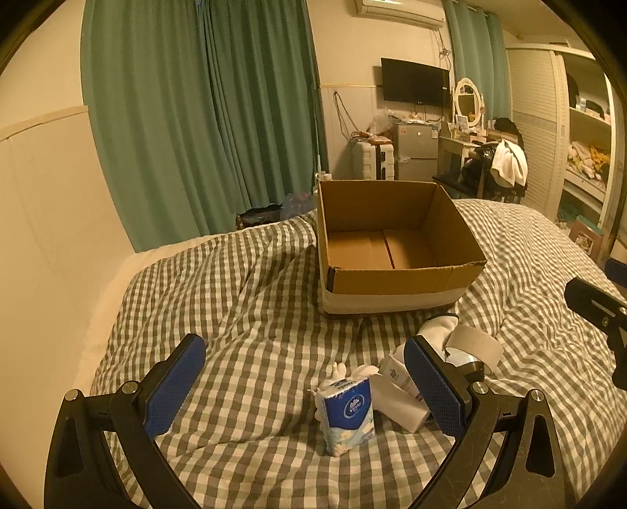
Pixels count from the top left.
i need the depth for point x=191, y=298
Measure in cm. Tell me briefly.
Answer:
The scene depth at point x=191, y=298 is 36.3 cm.
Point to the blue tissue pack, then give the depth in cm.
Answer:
x=347, y=415, 17.7 cm
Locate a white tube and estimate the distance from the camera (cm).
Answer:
x=397, y=382, 22.1 cm
